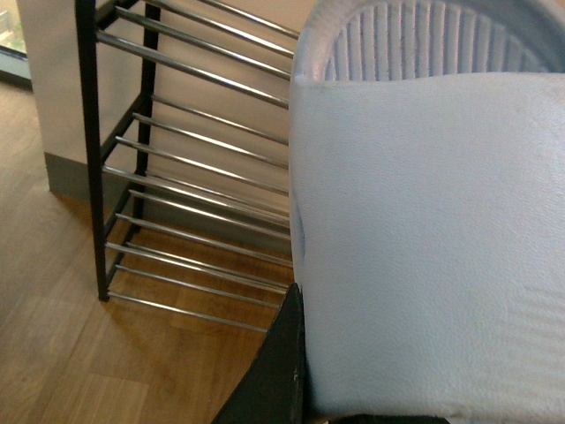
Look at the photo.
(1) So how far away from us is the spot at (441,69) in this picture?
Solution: 113 millimeters
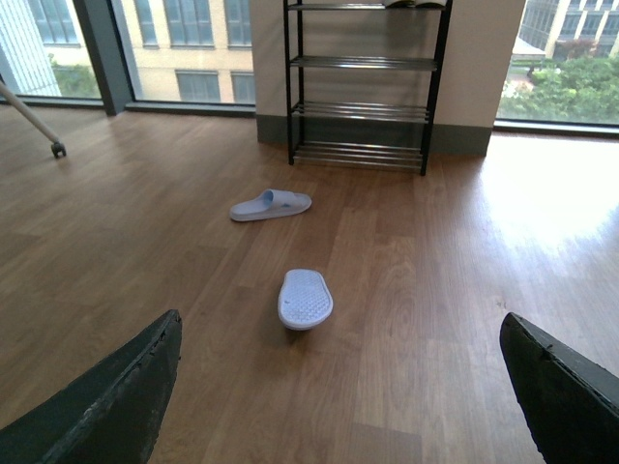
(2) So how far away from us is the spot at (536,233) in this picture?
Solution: 1076 millimeters
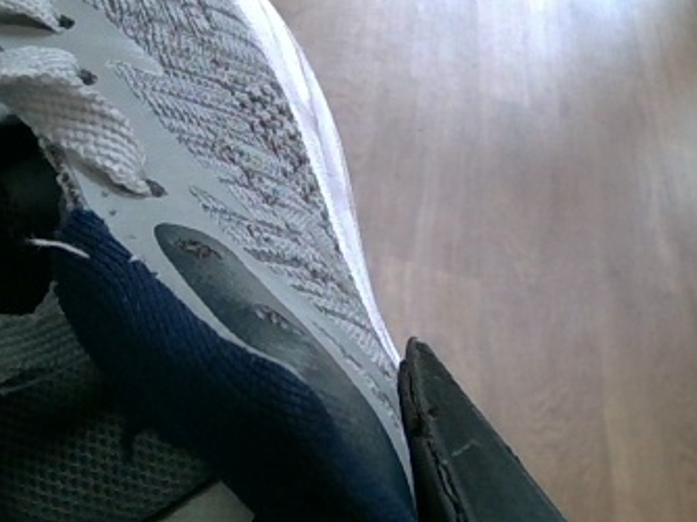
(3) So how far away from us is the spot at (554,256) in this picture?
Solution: 809 millimeters
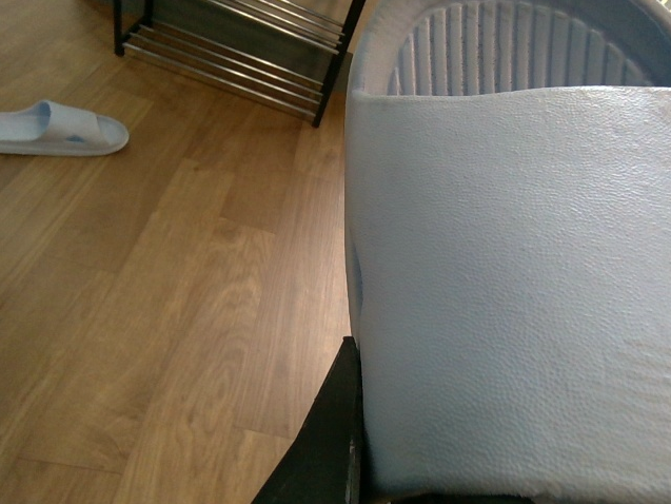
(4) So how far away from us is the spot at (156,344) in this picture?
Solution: 558 millimeters
